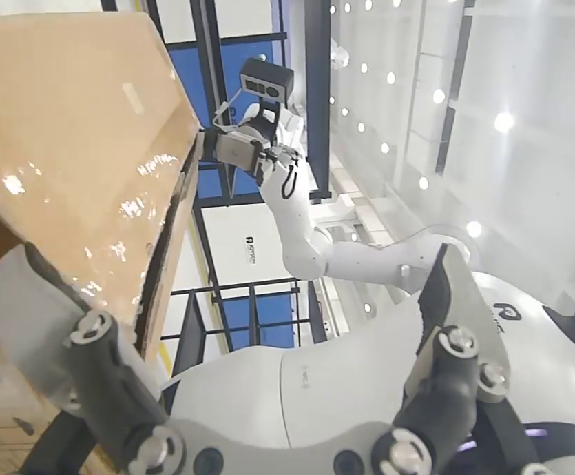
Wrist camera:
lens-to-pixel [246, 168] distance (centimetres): 45.9
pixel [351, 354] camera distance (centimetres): 52.7
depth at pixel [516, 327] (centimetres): 42.8
